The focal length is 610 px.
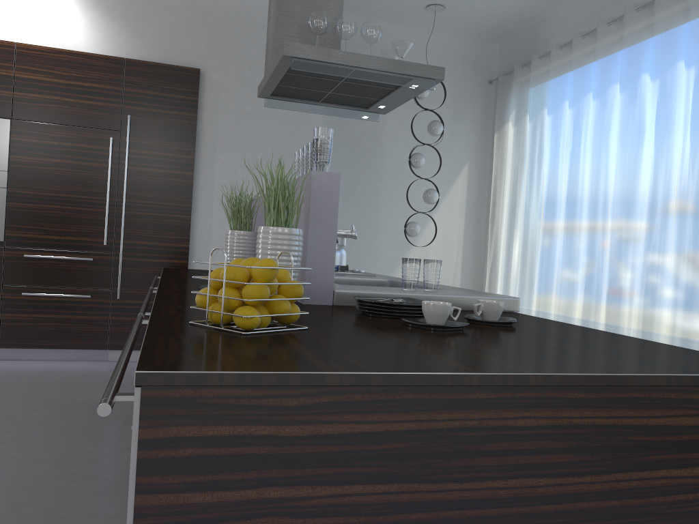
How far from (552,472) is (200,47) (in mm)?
4944

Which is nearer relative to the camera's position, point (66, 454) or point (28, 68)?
point (66, 454)

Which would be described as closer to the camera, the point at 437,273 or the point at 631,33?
the point at 437,273

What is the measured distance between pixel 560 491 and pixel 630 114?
173 inches

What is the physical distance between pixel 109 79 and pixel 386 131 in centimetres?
287

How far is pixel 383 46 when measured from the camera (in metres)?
6.53

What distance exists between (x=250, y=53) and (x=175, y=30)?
0.64 metres

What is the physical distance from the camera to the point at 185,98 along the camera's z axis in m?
5.09

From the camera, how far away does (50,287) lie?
191 inches

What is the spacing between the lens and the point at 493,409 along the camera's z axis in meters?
1.01

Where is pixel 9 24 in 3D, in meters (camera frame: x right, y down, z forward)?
(-2.67, -1.86, 4.75)

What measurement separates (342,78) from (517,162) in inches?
129

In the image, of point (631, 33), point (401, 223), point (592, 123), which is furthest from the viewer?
point (401, 223)

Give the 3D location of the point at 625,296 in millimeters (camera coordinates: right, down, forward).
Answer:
(2143, 268, 4699)

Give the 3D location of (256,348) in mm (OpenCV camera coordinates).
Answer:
(-167, 156, 1082)

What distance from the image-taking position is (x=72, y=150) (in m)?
4.85

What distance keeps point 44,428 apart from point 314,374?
9.42 ft

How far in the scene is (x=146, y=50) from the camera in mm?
5043

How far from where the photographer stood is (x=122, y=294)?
16.4ft

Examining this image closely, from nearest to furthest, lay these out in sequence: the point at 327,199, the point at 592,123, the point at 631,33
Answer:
the point at 327,199, the point at 631,33, the point at 592,123

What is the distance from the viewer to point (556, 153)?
563cm

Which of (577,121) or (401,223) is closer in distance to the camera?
(577,121)

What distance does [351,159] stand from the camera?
6475 millimetres
